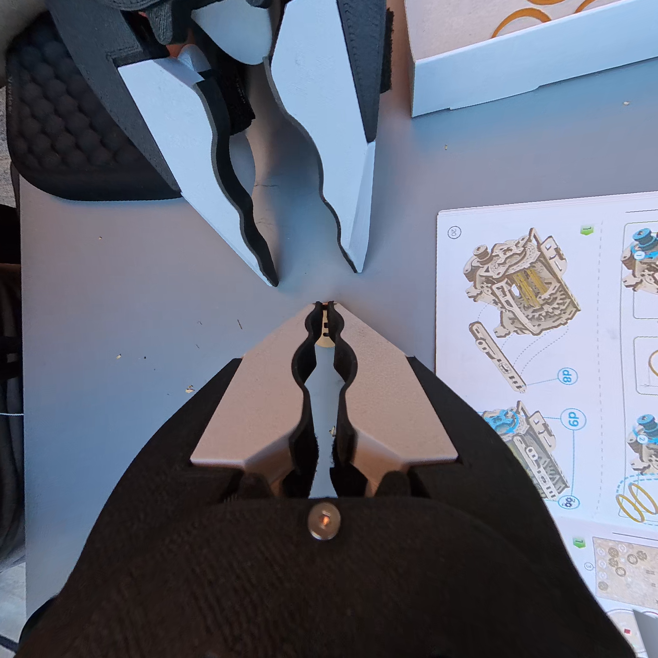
distance from camera to the spot at pixel [121, 136]?
About 17.2cm

How far is the spot at pixel [78, 157] from where the picture was taken?
About 18.1cm

The spot at pixel [78, 157] to the spot at pixel [120, 287], how far?
About 8.5cm

Find out if the spot at pixel [120, 287] is farther than 50cm from the camera
No

